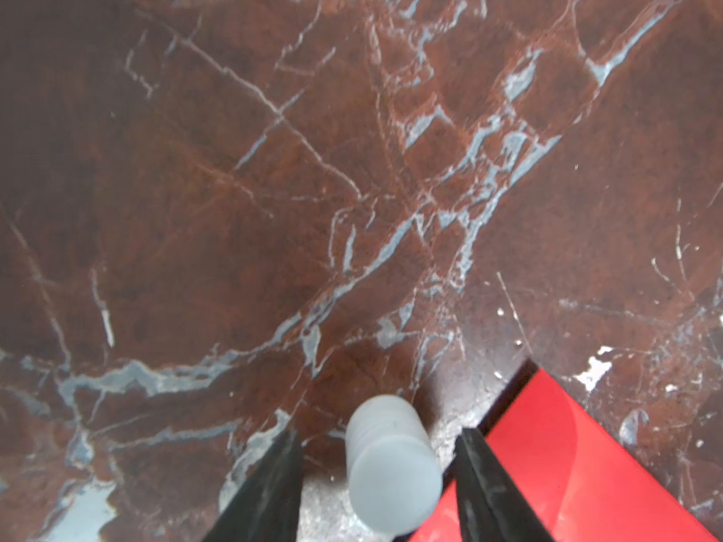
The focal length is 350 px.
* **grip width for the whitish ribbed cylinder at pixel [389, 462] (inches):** 0.9
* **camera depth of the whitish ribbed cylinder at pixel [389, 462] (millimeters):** 85
